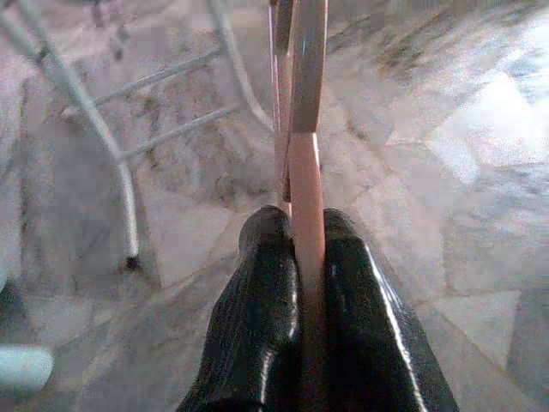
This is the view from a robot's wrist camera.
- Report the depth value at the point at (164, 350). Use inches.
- I'd estimate 28.1 inches.
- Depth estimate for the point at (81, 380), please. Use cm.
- About 69.9 centimetres.
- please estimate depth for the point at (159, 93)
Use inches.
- Roughly 42.8 inches.
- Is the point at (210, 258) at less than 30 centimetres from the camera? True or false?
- False
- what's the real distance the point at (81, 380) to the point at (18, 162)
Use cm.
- I'd say 64.5 centimetres.
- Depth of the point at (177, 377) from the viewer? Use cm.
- Depth: 68.6 centimetres.
